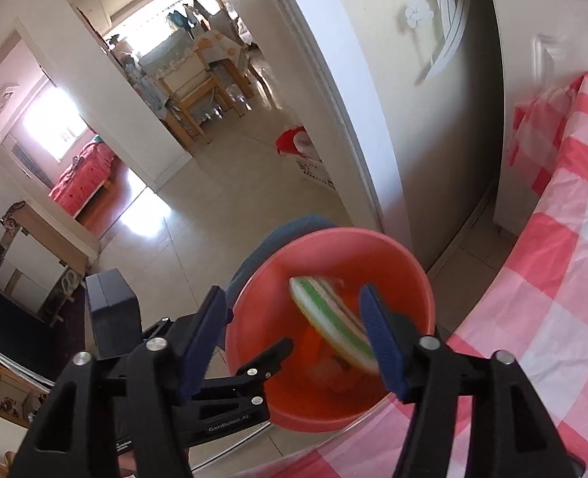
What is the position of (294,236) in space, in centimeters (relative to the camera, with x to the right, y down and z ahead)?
(0.1, -0.4, 38.4)

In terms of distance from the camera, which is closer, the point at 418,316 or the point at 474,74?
the point at 418,316

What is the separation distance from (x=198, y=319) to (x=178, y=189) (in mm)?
1956

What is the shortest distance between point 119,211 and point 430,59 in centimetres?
274.0

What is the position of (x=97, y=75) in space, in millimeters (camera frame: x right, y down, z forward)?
(-1380, -1104, 1263)

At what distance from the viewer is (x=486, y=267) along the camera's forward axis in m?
0.63

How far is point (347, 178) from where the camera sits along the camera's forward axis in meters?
0.44

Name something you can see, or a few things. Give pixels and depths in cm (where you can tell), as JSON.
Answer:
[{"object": "basin", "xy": [341, 242], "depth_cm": 31.3}, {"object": "sponge", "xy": [332, 321]}]

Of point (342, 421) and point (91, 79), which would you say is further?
point (91, 79)

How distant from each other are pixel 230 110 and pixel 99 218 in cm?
194.5

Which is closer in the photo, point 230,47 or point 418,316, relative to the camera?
point 418,316

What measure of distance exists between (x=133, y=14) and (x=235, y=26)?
3162 millimetres

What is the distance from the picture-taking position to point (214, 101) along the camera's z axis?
83.33 inches

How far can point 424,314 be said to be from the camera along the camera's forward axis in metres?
0.23

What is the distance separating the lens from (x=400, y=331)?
0.273 feet

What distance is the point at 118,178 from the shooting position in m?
3.02

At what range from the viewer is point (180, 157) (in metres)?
2.01

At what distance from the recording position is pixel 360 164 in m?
0.32
